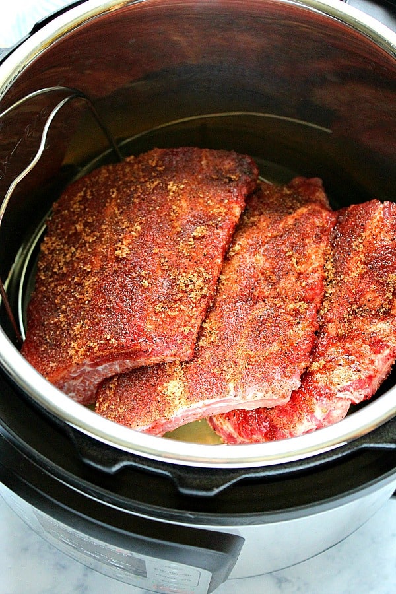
Q1. How much jaw opening does the raw meat near column 132, row 264 require in centimeters?
A1. From the image, the width of the raw meat near column 132, row 264 is estimated at 10.0 cm.

